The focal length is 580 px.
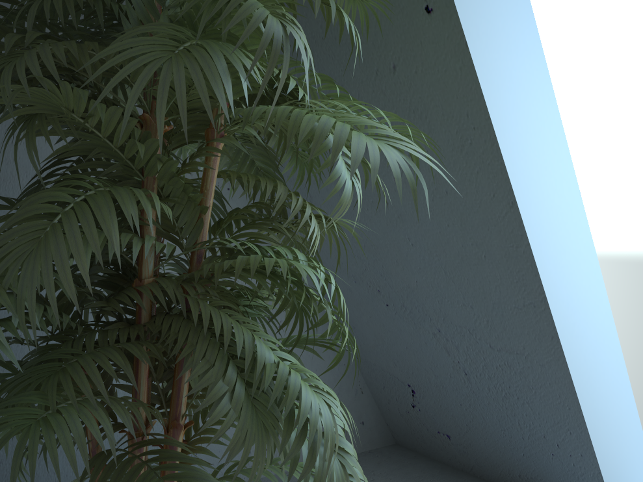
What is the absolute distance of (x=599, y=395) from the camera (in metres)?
1.98

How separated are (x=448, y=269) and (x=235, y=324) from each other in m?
1.22

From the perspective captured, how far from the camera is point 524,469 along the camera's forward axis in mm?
2320

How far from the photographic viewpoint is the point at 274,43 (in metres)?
0.56

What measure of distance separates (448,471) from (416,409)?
33 centimetres

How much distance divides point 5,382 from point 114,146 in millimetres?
358

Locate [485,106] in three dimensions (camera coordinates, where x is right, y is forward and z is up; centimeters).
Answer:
(42, 148, 35)

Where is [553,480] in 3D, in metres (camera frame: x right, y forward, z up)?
(0.90, 2.23, -0.92)

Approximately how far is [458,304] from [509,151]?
65cm

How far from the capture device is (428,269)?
2.01 meters

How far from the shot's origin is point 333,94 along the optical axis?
1222 millimetres

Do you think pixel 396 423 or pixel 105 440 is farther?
pixel 396 423

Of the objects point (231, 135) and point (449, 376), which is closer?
point (231, 135)

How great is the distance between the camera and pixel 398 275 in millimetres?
2147

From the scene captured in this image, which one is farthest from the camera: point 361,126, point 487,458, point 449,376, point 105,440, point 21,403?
point 487,458

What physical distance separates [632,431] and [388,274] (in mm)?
1085

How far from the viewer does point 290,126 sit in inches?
27.8

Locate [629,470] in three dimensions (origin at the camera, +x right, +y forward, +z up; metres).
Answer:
(1.15, 2.16, -0.86)

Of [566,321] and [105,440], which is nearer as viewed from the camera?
[566,321]

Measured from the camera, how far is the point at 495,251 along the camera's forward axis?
1746 mm

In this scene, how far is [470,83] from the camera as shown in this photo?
4.83ft

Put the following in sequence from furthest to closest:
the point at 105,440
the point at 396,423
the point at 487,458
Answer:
the point at 396,423 → the point at 487,458 → the point at 105,440

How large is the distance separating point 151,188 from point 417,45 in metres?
0.91
